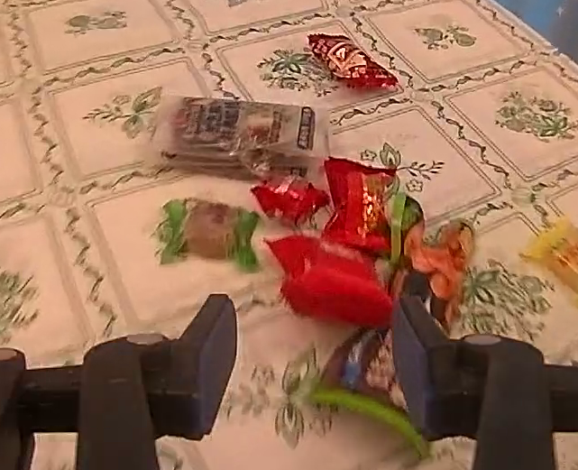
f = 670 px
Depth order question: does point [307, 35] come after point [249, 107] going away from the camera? Yes.
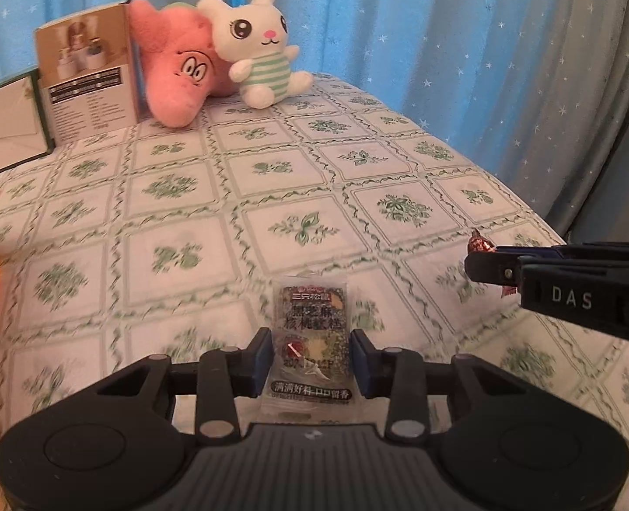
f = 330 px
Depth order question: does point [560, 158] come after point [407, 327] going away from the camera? Yes.
